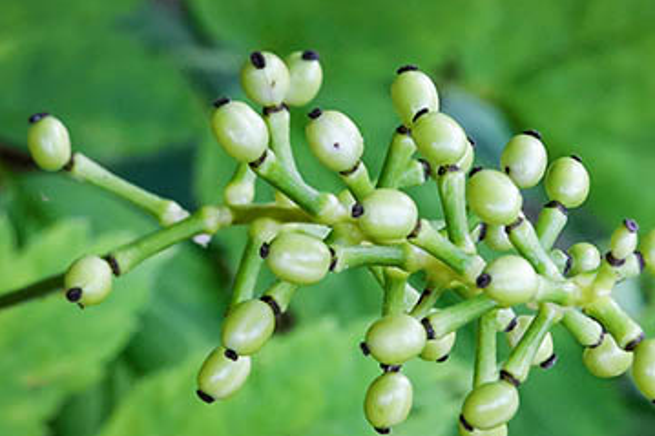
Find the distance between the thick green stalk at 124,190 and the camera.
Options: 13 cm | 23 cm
23 cm
